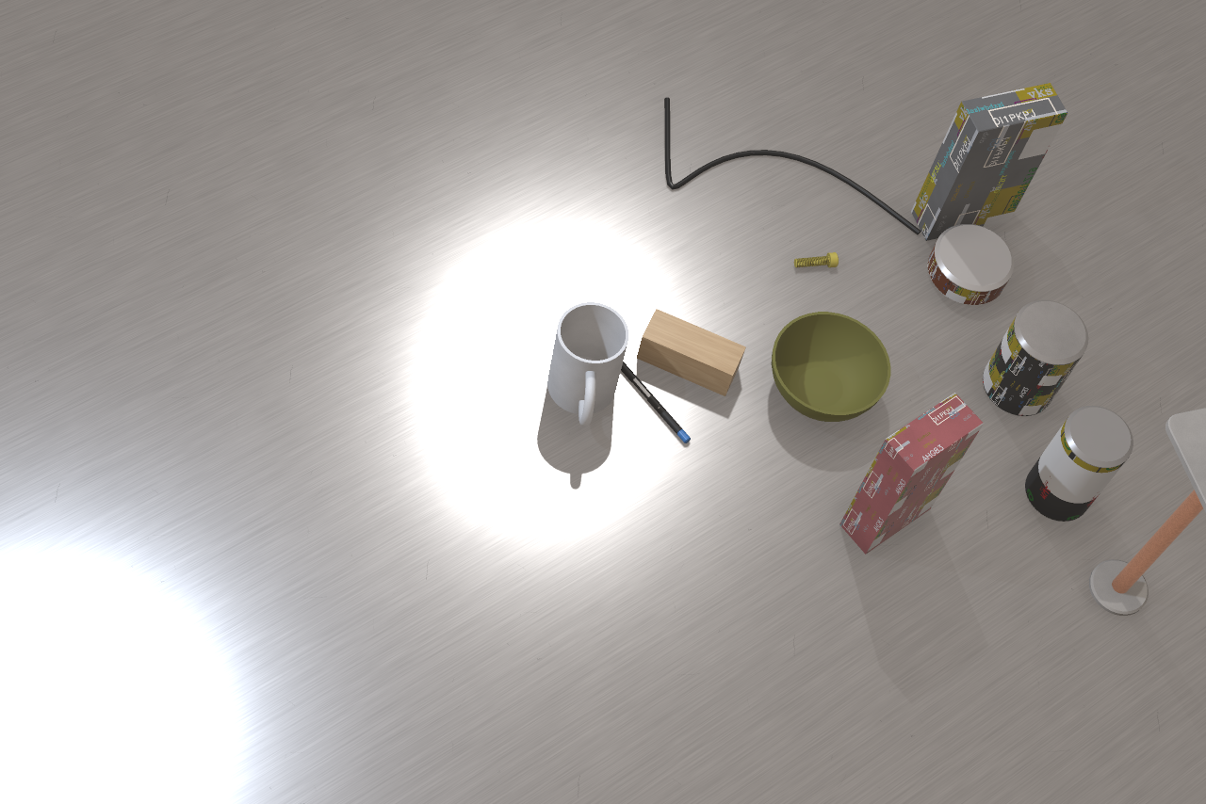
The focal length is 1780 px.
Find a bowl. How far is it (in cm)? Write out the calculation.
Pixel: (830, 366)
Opposite edges: (772, 366), (889, 366)
Size in the image = 889 - 772 = 117 px
True size: about 11.6 cm
Depth = focal length * true size / size in the image = 1780 * 11.6 / 117 = 176.5 cm
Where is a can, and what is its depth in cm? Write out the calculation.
Pixel: (1079, 463)
Opposite edges: (1050, 442), (1106, 485)
Size in the image = sqrt((1106 - 1050)^2 + (485 - 442)^2) = 71 px
True size: about 6.5 cm
Depth = focal length * true size / size in the image = 1780 * 6.5 / 71 = 163.0 cm
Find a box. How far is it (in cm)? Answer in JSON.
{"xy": [988, 159], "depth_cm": 179.3}
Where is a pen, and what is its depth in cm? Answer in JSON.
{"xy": [655, 403], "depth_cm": 175.0}
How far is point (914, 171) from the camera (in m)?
1.95
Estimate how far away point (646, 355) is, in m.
1.77
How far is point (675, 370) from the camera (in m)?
1.77
